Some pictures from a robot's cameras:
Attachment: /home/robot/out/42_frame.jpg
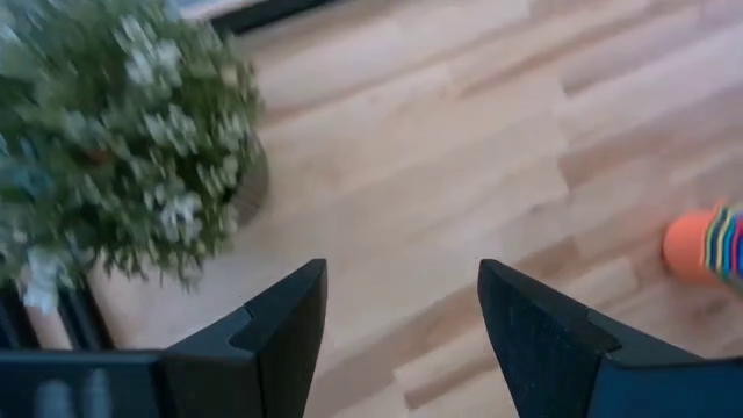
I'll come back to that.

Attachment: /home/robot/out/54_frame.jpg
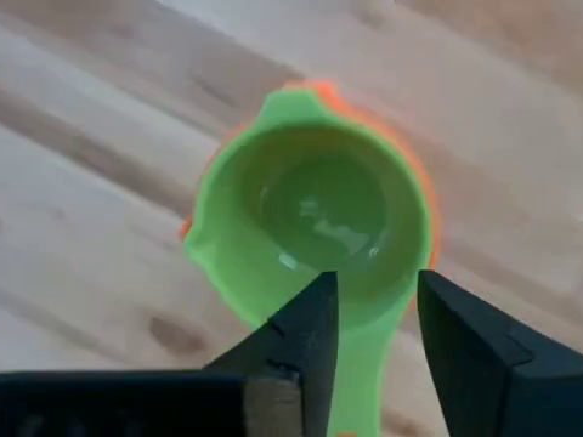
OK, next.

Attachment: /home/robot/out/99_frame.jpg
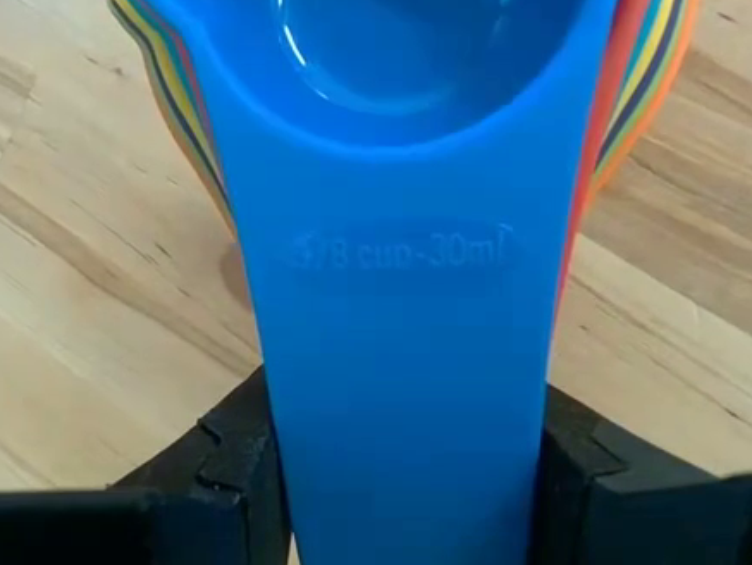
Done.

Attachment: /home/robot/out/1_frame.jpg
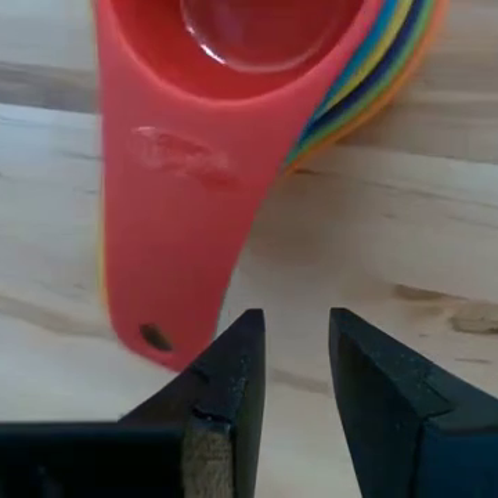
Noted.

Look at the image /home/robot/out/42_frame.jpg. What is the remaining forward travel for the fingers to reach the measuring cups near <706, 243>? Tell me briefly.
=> About 9.1 in along the axis.
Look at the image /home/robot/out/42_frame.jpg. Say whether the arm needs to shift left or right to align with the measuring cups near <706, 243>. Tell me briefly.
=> I'm going with right.
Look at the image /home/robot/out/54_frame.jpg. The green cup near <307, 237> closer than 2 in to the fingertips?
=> no
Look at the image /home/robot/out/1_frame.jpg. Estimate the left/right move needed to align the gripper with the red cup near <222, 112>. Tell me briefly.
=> Looks like 0.7 in to the left.
